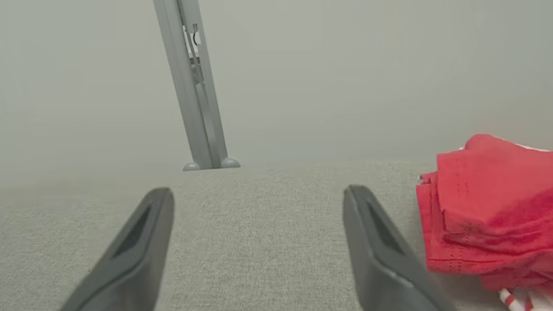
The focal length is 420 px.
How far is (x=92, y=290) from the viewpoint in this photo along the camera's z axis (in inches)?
2.85

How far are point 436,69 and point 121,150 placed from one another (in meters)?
0.604

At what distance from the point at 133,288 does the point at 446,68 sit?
705 millimetres

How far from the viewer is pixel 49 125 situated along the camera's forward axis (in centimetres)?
82.8

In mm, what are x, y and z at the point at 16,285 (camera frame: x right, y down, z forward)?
(-203, 101, 311)

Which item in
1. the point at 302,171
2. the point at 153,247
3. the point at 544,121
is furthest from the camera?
the point at 544,121

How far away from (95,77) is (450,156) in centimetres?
67.7

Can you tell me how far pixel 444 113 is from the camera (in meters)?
0.725

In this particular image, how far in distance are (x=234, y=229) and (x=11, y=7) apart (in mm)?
673

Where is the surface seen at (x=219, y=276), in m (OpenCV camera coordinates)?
(-0.041, 0.086, 0.294)

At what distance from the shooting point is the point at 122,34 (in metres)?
0.730

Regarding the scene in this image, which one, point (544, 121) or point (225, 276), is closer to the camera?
point (225, 276)

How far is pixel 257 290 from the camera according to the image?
278mm

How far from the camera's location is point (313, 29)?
695 mm

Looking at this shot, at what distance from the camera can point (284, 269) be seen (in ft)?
0.963

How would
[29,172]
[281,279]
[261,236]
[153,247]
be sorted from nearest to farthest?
[153,247] < [281,279] < [261,236] < [29,172]

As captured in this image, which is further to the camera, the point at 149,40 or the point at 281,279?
the point at 149,40

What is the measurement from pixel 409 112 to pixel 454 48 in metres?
0.121

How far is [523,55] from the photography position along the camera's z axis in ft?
2.191

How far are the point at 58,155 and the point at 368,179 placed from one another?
0.708 m

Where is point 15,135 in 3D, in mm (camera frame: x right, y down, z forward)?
(-552, -42, 850)

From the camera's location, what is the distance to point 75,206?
433 millimetres

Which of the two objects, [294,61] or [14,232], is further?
[294,61]
